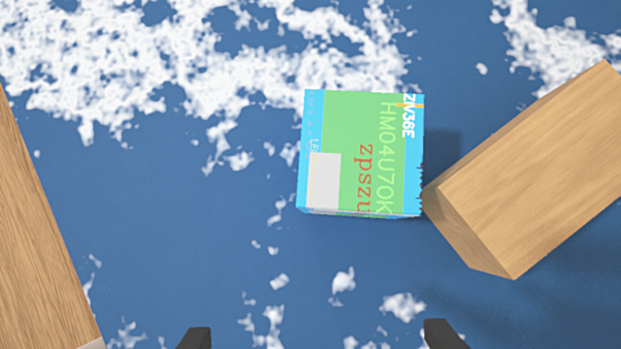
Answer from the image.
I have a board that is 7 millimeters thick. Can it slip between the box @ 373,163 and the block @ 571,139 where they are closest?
yep
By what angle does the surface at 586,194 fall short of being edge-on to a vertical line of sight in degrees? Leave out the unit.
90
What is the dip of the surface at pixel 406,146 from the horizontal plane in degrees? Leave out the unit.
0
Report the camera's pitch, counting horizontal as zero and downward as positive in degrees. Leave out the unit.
81
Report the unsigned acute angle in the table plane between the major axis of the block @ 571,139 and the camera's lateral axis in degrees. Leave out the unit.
37
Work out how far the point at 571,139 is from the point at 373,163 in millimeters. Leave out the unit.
132
